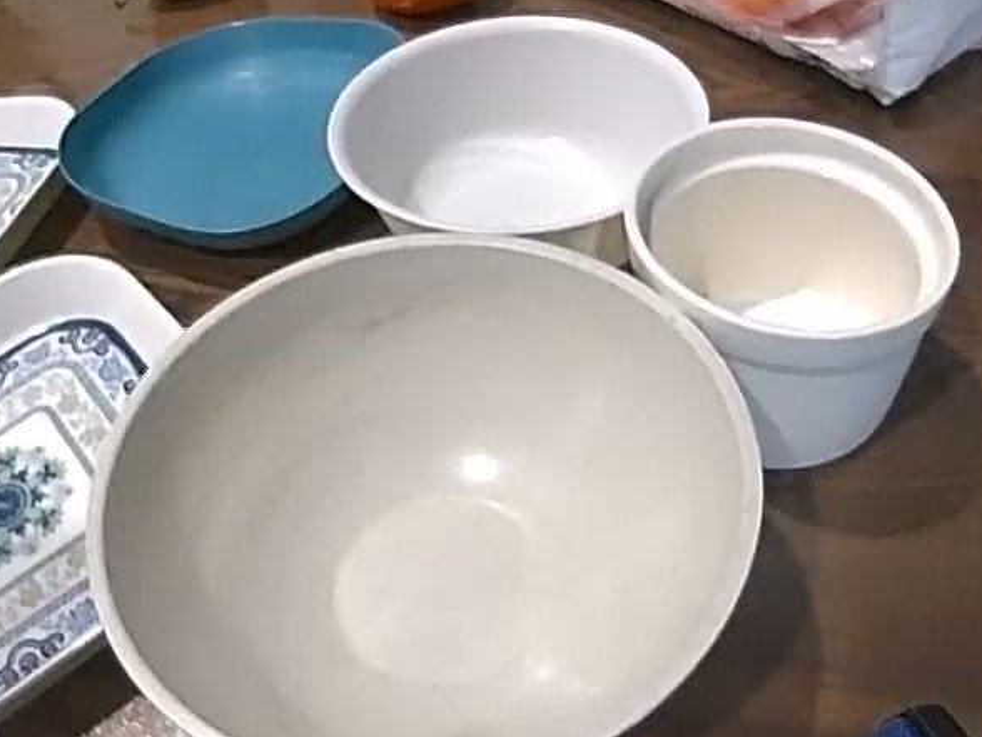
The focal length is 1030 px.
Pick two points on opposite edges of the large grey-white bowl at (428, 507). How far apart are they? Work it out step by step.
Physical size ~ 13.9 cm
Opposite edges: (87, 518), (762, 518)
Size in pixels = 762 - 87 = 675 px
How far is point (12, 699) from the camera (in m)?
0.237
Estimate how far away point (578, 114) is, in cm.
34.5
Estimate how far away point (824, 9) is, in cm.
34.4
